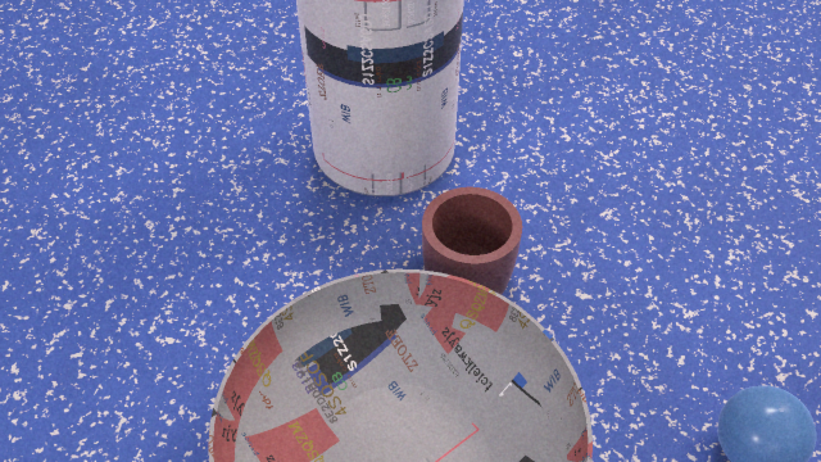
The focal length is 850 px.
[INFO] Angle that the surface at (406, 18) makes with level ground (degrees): 90 deg
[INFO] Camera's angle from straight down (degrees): 40 deg
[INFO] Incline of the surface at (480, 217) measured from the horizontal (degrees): 88 deg
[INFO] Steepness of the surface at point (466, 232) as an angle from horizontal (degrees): 84 deg
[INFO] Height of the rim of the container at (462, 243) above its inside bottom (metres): 0.029 meters
